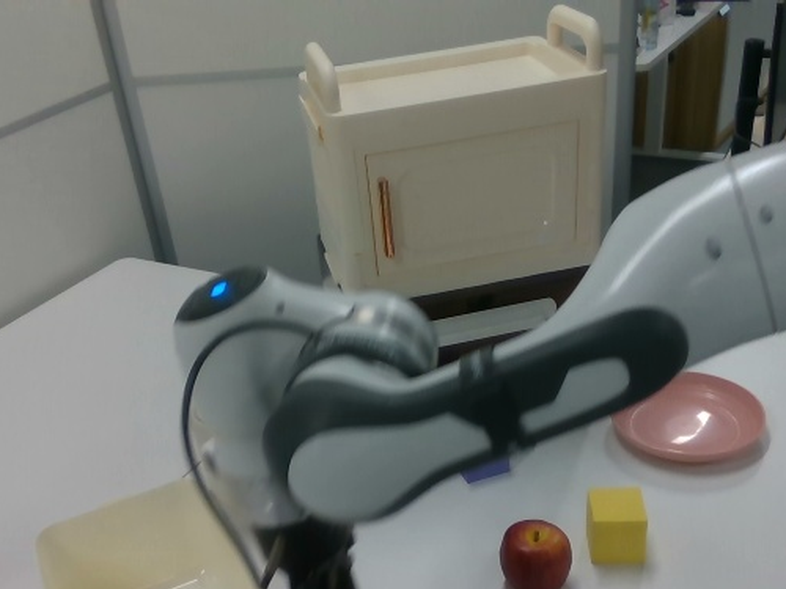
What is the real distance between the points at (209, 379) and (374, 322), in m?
0.118
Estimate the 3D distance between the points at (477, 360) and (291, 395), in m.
0.116
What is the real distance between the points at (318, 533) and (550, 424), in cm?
24.4
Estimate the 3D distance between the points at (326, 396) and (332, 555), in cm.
22.4
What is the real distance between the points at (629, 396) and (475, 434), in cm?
9.2
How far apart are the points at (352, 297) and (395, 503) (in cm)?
15.3
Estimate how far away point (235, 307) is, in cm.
62.5
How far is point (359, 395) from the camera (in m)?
0.562
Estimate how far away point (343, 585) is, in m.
0.862
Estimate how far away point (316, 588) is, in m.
0.756
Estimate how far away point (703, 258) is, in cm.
54.5
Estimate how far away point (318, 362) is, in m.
0.605
